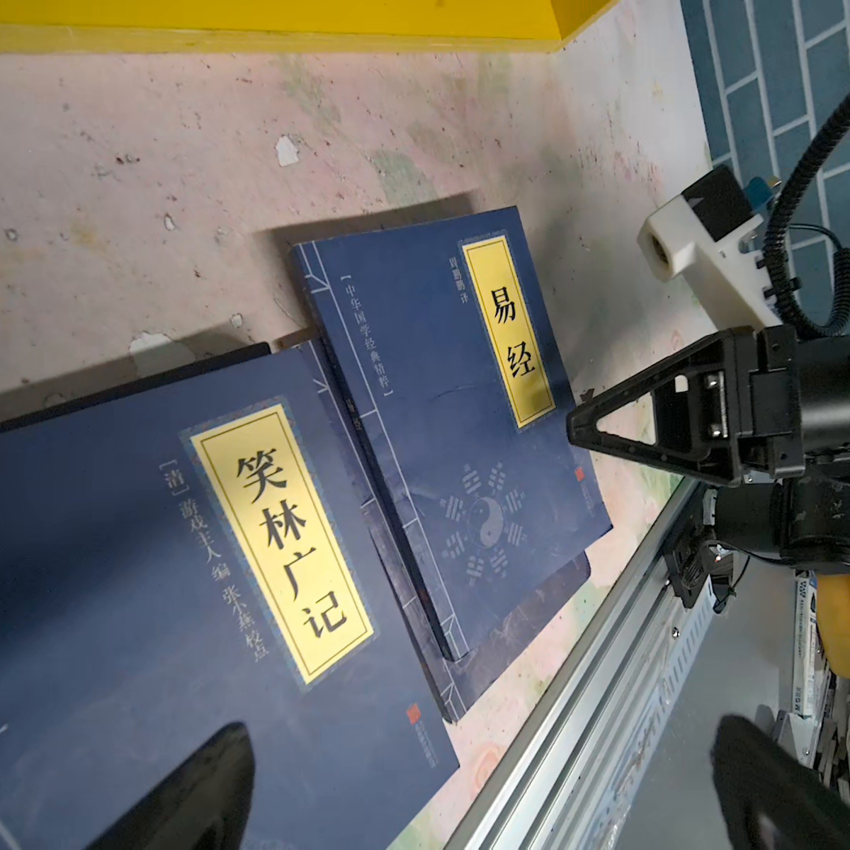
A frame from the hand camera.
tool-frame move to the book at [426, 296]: Left: 23mm; up: 53mm; forward: 171mm
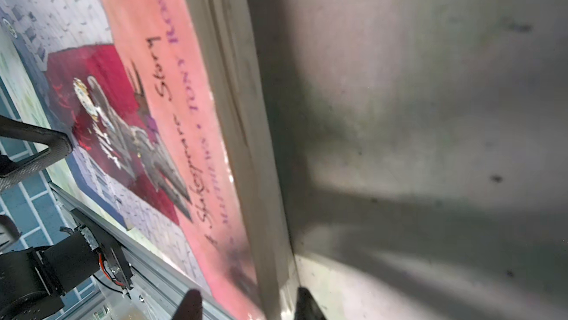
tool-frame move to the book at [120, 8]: Left: 32mm; up: 81mm; forward: 23mm
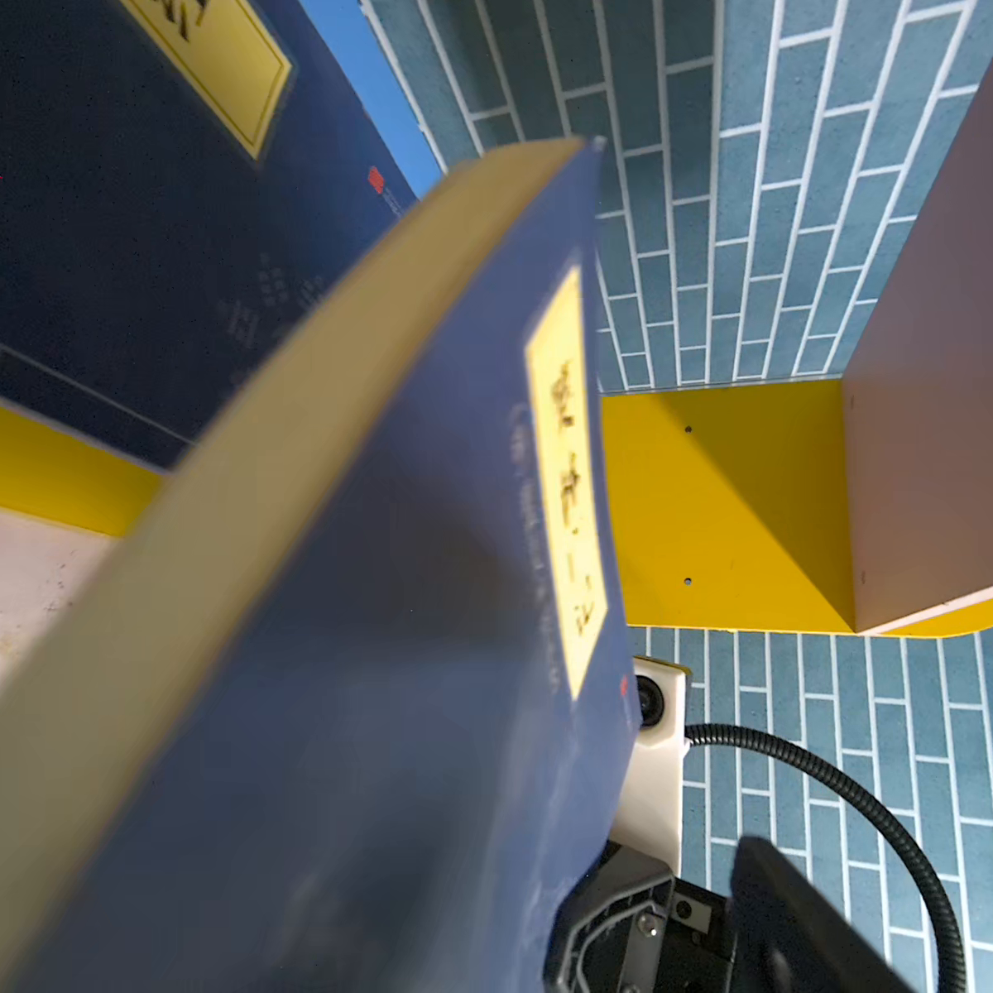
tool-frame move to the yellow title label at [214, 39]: Left: 77mm; up: 131mm; forward: 119mm
